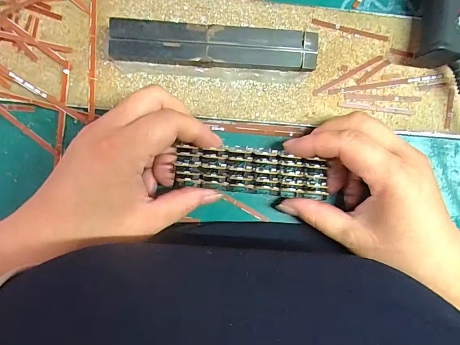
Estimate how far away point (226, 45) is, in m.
0.232
